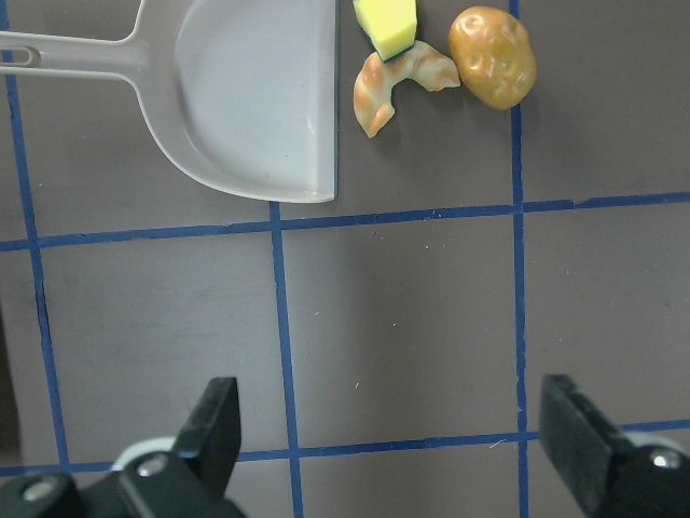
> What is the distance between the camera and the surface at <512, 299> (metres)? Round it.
Measured from the camera, the surface at <512, 299> is 0.51 metres away.
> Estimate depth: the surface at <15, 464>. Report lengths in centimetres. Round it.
The surface at <15, 464> sits 53 centimetres from the camera.
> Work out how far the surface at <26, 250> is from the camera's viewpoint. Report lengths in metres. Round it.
In camera coordinates, the surface at <26, 250> has a depth of 0.50 metres.
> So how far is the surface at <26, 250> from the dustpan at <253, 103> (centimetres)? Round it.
In the real scene, the surface at <26, 250> and the dustpan at <253, 103> are separated by 27 centimetres, point to point.
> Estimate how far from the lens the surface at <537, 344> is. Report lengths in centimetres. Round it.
The surface at <537, 344> is at a depth of 51 centimetres.
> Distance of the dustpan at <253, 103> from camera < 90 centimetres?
yes
